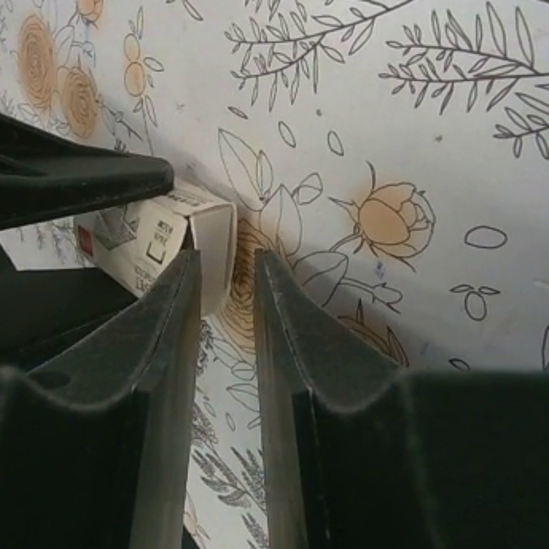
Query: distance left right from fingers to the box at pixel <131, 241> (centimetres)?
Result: Left 2.6 centimetres
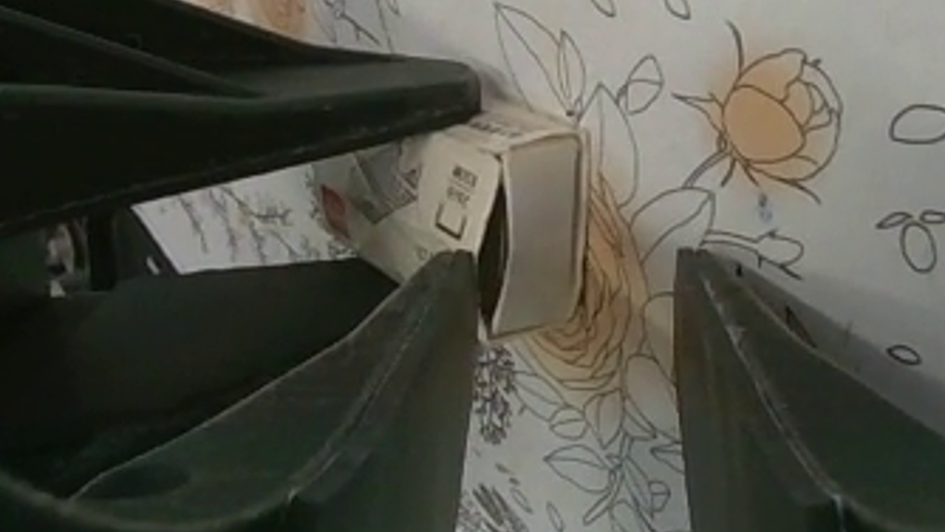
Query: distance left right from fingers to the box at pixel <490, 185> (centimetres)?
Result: Left 1.2 centimetres
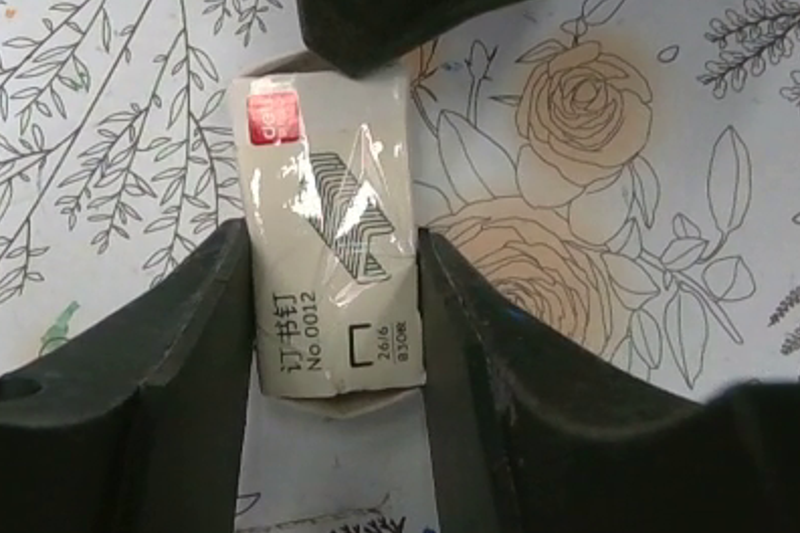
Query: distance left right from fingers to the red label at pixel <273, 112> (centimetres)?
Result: Left 1.1 centimetres
